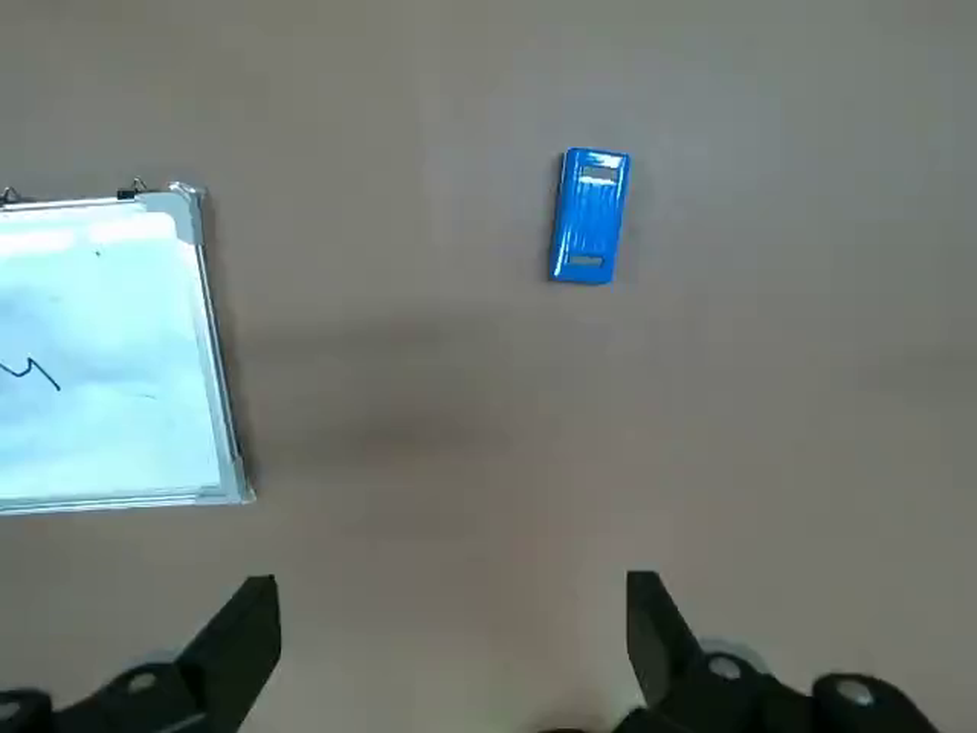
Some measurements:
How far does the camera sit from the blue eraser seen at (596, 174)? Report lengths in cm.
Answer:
Seen from the camera, the blue eraser seen at (596, 174) lies at a depth of 48.7 cm.
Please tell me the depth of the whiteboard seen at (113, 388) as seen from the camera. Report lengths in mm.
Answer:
The whiteboard seen at (113, 388) has a depth from the camera of 553 mm.
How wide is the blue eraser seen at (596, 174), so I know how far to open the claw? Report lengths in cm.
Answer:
The breadth of the blue eraser seen at (596, 174) is about 5.5 cm.
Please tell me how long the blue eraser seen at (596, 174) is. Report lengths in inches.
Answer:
The actual length of the blue eraser seen at (596, 174) is close to 4.3 in.
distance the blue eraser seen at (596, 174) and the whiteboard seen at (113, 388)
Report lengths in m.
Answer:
The real-world distance between the blue eraser seen at (596, 174) and the whiteboard seen at (113, 388) is approximately 0.482 m.
